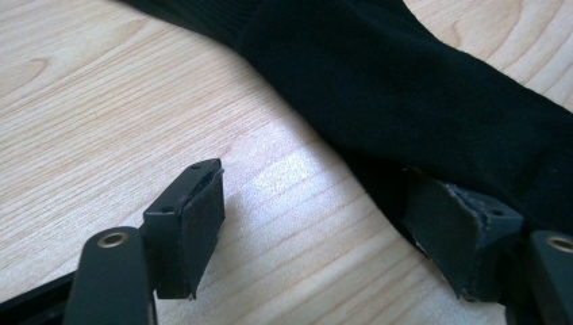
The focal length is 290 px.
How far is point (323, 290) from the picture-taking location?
0.309 feet

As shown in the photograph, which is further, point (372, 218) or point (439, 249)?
point (372, 218)

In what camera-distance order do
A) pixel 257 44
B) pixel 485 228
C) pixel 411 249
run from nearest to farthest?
pixel 485 228
pixel 411 249
pixel 257 44

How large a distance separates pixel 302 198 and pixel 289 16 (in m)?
0.07

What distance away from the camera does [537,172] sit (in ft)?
0.32

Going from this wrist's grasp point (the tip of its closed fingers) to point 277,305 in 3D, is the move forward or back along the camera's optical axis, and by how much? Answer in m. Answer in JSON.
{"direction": "back", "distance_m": 0.021}

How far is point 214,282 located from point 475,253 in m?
0.07

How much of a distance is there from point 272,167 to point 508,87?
9.5cm

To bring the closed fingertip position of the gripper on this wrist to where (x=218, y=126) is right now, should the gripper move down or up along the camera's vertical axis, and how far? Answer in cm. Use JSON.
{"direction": "up", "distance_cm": 2.3}

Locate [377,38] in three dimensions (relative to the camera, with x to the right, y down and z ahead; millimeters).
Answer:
(35, -48, 112)

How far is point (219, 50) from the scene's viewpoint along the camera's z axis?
143mm

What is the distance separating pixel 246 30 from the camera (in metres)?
0.13

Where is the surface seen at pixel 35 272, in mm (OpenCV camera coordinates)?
(-83, 36, 97)

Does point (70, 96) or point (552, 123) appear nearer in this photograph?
point (552, 123)

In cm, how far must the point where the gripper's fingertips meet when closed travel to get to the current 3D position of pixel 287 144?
1.9

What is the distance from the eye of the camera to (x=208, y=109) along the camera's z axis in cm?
12.8

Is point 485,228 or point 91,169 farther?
point 91,169

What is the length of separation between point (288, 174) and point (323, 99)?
31 millimetres

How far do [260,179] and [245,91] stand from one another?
0.04m

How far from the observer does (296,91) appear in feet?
0.38

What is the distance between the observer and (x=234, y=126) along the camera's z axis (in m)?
0.12

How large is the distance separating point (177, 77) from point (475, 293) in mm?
135

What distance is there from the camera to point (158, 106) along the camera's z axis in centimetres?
12.8

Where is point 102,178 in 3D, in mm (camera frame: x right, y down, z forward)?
(-71, 6, 113)

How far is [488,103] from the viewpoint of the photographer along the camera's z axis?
4.15 inches

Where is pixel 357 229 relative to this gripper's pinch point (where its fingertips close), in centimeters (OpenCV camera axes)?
(1.5, 1.6, -1.0)

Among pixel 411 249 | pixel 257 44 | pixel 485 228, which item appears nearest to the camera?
pixel 485 228
